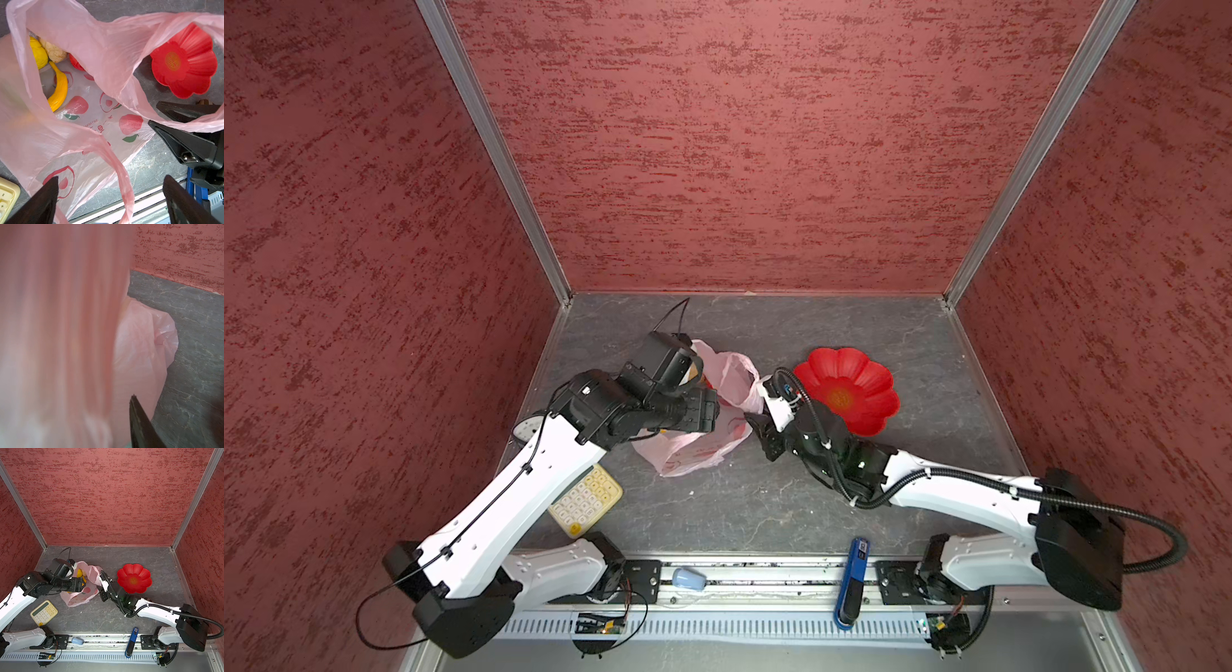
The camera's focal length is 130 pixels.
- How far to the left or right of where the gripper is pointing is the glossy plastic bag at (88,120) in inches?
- 2.3 in left
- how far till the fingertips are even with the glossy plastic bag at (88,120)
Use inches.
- 9.3 in
